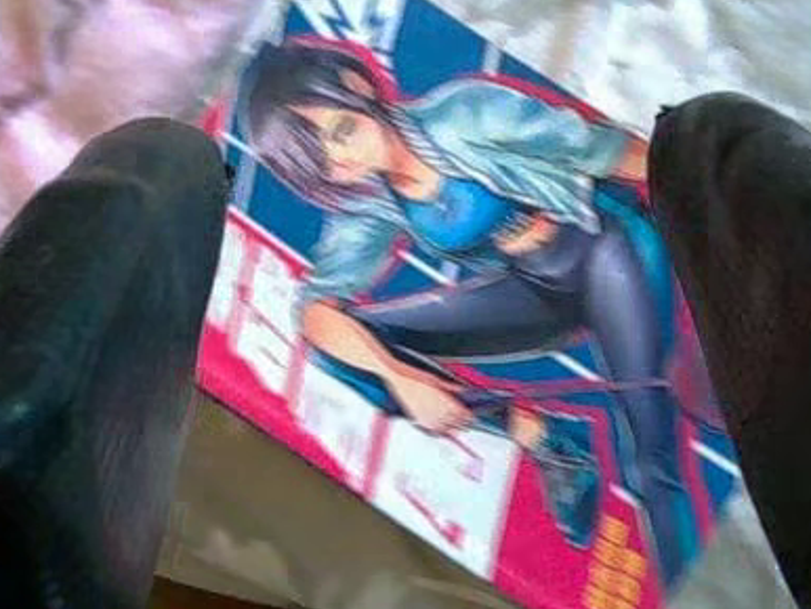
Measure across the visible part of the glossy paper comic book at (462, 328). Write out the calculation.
Actual size ≈ 14.8 cm
Edge pixels: (353, 490), (603, 119)
Apparent size = √((603 - 353)² + (490 - 119)²) = 447 px
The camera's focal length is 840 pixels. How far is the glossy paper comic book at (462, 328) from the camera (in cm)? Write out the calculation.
Distance = focal length · actual size / apparent size = 840 · 14.8 / 447 = 27.8 cm
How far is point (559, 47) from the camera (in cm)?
30.0
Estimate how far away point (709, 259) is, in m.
0.086
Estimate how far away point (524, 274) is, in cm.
27.5
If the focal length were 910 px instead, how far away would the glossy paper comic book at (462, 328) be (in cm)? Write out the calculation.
Distance = focal length · actual size / apparent size = 910 · 14.8 / 447 = 30.1 cm
